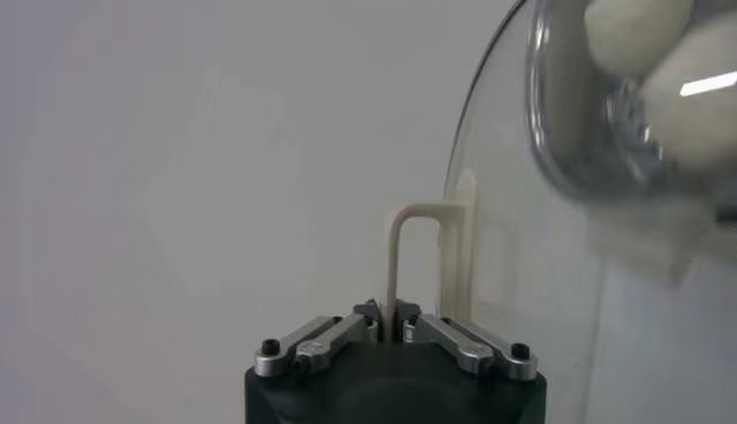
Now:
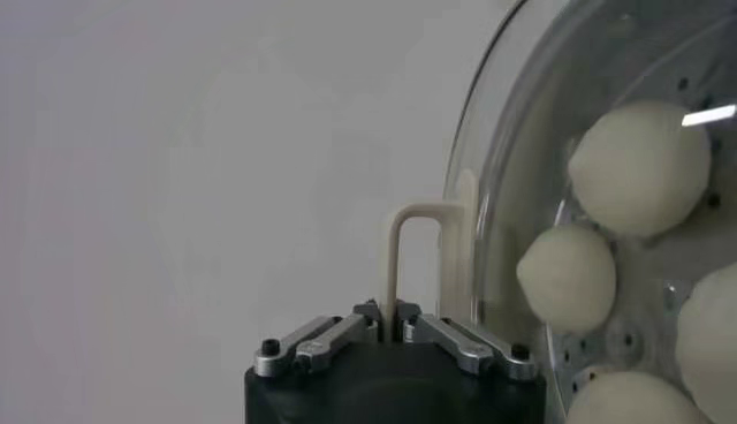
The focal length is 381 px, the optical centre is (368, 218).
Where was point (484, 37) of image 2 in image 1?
out of view
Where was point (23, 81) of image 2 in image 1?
out of view
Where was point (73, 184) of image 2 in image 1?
[132, 45]
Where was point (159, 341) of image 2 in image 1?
[213, 196]
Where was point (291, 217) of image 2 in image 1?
[340, 78]
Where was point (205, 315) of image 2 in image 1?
[256, 171]
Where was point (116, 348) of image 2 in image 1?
[174, 202]
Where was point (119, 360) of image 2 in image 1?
[176, 213]
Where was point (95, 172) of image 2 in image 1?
[152, 33]
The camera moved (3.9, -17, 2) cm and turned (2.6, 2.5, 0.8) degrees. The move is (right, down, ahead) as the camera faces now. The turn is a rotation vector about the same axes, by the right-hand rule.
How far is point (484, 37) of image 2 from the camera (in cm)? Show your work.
Match in image 1: out of view, so can't triangulate
Depth ≈ 53.9 cm
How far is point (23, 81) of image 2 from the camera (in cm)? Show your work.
Match in image 1: out of view, so can't triangulate
Depth ≈ 50.3 cm
